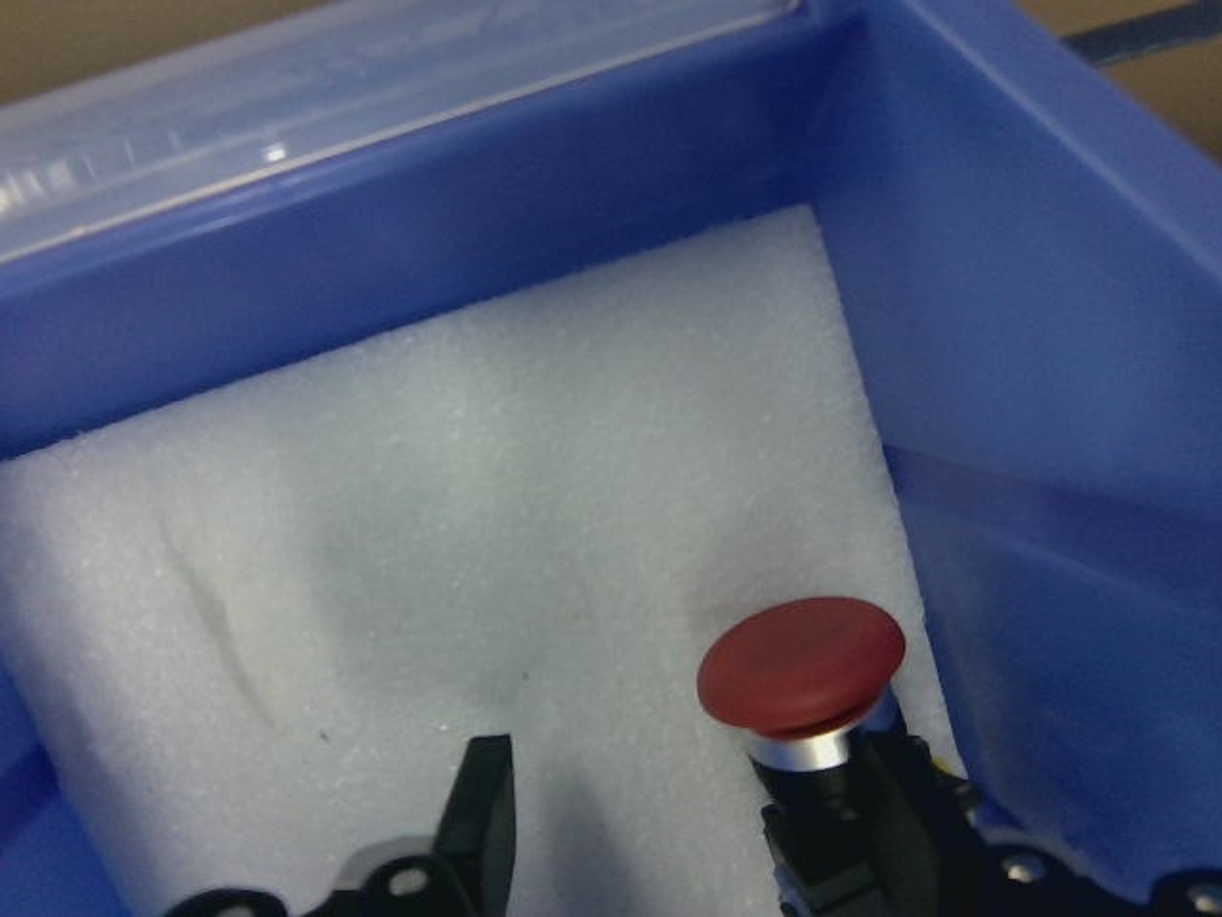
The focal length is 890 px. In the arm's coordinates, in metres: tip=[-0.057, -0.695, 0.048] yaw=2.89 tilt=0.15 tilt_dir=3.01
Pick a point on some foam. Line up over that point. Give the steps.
Foam: pixel (489, 516)
Going straight down, the gripper lands at: (660, 730)
Gap right in the image: about -0.033 m
Gap up in the image: about 0.046 m
Image right, in the arm's axes = (cos(yaw), sin(yaw)) = (cos(2.89), sin(2.89)) = (-0.969, 0.249)
Image up, in the arm's axes = (-sin(yaw), cos(yaw)) = (-0.249, -0.969)
Move = gap right * image right + gap up * image up = -0.033 * (-0.969, 0.249) + 0.046 * (-0.249, -0.969) = (0.021, -0.053) m
Goal = tip + move = (-0.057, -0.695) + (0.021, -0.053) = (-0.036, -0.748) m
Distance to move = sqrt(0.021^2 + (-0.053)^2) = 0.057 m
Lined up before moving (within 0.02 m)? 0.057 >= 0.02, so no
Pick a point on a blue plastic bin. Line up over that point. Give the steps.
Blue plastic bin: pixel (1024, 230)
Going straight down, the gripper lands at: (660, 730)
Gap right in the image: about 0.037 m
Gap up in the image: about 0.090 m
Image right, in the arm's axes = (cos(yaw), sin(yaw)) = (cos(2.89), sin(2.89)) = (-0.969, 0.249)
Image up, in the arm's axes = (-sin(yaw), cos(yaw)) = (-0.249, -0.969)
Move = gap right * image right + gap up * image up = 0.037 * (-0.969, 0.249) + 0.090 * (-0.249, -0.969) = (-0.058, -0.078) m
Goal = tip + move = (-0.057, -0.695) + (-0.058, -0.078) = (-0.115, -0.773) m
Distance to move = sqrt((-0.058)^2 + (-0.078)^2) = 0.097 m
Lined up before moving (within 0.02 m)? 0.097 >= 0.02, so no
